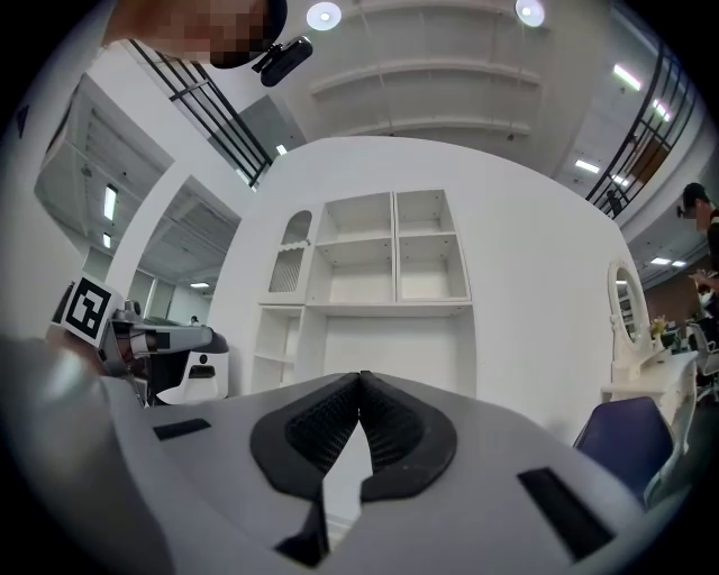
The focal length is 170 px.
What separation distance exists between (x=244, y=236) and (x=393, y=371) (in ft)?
5.675

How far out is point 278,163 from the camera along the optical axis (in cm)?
194.2

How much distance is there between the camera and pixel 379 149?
1.385 meters

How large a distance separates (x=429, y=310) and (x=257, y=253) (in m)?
1.332

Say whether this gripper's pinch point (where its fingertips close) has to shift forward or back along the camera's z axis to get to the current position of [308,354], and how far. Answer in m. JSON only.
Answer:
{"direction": "forward", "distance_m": 0.620}

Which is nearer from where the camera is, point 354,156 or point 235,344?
point 235,344

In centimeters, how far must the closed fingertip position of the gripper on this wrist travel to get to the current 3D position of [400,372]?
75.6

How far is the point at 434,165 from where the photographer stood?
112.4 centimetres

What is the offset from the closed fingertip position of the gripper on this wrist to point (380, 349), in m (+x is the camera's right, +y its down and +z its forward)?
(0.105, 0.253, 0.703)

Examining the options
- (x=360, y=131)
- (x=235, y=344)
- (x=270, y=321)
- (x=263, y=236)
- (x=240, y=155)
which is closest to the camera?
(x=270, y=321)

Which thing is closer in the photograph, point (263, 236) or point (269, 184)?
point (263, 236)

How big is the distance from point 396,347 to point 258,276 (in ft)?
3.515

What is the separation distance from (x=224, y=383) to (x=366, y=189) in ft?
5.333

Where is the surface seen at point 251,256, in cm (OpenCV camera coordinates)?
(-92.7, -26.9, 128.0)

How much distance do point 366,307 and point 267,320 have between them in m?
0.539

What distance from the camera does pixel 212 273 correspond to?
359.8 centimetres

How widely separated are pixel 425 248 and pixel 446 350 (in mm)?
502

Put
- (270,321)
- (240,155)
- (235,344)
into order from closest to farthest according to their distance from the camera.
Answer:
(270,321) → (235,344) → (240,155)

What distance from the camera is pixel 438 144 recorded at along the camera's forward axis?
1.246 m

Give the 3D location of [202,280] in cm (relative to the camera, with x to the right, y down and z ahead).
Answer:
(-466.5, -24.0, 394.3)

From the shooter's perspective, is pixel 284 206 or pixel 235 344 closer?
pixel 235 344

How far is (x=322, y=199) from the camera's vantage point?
1.258 m

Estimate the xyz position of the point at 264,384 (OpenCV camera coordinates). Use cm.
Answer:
(-49.4, 49.7, 73.6)

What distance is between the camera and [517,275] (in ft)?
2.303

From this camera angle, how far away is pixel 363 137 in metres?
1.596

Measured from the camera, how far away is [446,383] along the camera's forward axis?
26.54 inches

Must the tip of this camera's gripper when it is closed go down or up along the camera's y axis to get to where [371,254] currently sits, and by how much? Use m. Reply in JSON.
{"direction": "up", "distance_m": 0.231}
